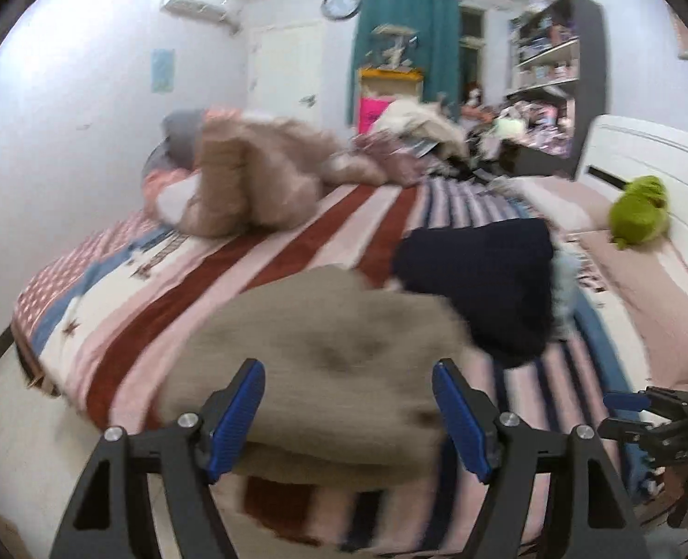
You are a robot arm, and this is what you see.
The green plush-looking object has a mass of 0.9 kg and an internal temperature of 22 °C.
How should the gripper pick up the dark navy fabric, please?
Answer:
Pinch a folded edge gently and lift slowly.
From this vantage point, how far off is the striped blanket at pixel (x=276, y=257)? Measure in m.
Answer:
0.541 meters
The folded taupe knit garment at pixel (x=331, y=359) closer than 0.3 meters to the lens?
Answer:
yes
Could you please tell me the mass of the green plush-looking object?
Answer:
The green plush-looking object has a mass of 0.9 kg.
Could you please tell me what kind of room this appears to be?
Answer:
A bedroom
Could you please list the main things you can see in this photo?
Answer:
There are folded garments, rumpled bedding, a green plush-looking object, pillows, shelves, a teal curtain and robot grippers.
